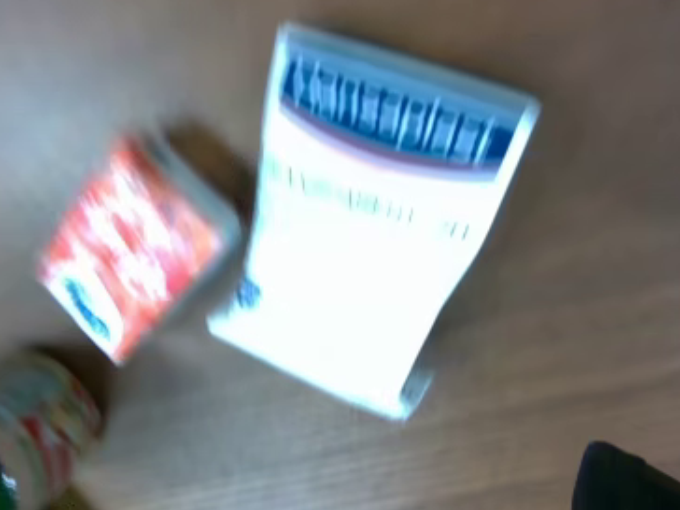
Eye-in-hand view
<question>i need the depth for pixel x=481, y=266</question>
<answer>Approximately 22.0 centimeters.</answer>
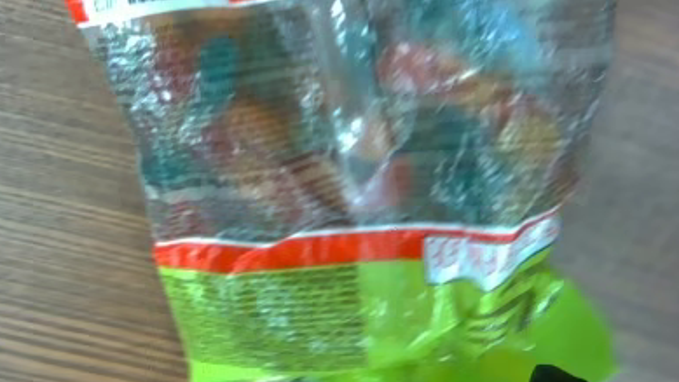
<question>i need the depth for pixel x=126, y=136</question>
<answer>Approximately 16.6 centimeters.</answer>
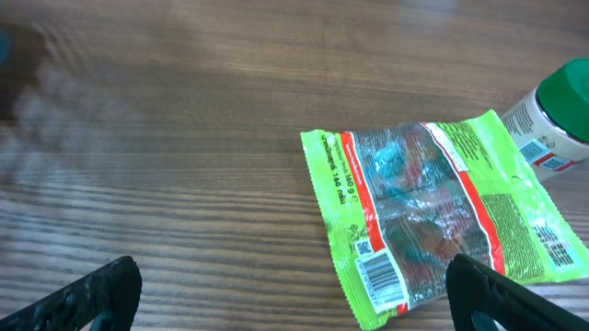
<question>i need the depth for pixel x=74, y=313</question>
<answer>Approximately 6.8 centimeters.</answer>
